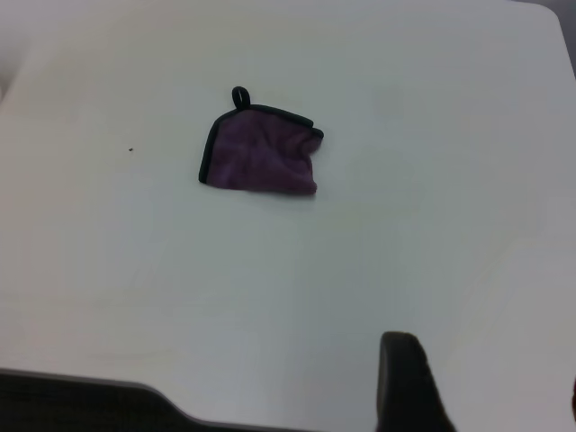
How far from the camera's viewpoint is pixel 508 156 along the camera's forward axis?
601 millimetres

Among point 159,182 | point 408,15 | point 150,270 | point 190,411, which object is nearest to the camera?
point 190,411

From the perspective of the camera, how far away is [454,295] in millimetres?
508

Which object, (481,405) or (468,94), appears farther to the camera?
(468,94)

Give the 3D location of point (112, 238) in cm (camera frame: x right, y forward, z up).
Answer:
(-16.2, 52.2, -1.7)

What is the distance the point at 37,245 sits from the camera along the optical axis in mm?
514

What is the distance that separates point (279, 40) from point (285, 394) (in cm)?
43.2

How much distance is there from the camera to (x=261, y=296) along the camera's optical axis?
498 millimetres

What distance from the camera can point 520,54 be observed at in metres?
0.690

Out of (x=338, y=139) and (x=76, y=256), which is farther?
(x=338, y=139)

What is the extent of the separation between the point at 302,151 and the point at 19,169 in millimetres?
288

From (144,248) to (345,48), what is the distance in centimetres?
35.7

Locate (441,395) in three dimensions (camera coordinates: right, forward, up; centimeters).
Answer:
(13.1, 45.9, -14.6)

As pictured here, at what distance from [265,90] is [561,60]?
1.226 ft

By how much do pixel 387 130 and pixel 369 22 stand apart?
182mm

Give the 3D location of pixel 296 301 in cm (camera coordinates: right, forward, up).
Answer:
(1.2, 49.7, -7.3)

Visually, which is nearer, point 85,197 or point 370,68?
point 85,197

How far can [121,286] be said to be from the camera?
496 millimetres

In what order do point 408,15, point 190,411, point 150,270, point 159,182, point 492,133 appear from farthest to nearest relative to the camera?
point 408,15 > point 492,133 > point 159,182 > point 150,270 > point 190,411

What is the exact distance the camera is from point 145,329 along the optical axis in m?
0.476

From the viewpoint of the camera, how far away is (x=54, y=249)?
0.513 metres

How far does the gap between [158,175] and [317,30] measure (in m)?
0.291

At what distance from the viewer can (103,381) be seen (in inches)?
17.73
